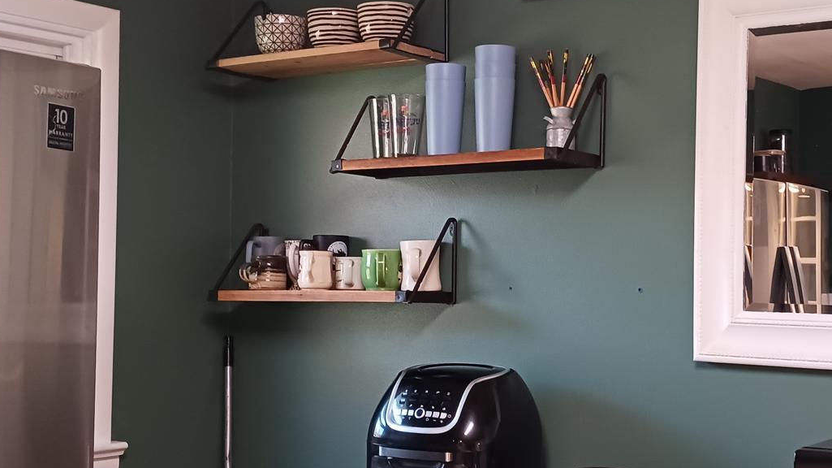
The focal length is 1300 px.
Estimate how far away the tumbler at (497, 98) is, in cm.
275.0
